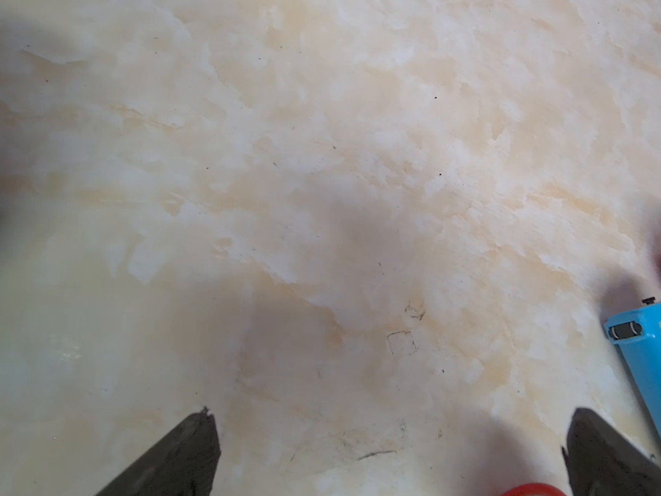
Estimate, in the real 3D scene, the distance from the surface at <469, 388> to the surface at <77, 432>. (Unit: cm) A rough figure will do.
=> 16 centimetres
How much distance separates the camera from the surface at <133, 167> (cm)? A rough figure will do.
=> 18 centimetres
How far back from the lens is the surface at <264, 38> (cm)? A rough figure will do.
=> 21 centimetres
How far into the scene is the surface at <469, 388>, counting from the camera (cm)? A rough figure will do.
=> 17 centimetres
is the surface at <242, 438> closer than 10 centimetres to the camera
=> No
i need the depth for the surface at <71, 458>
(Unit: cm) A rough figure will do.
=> 15 centimetres
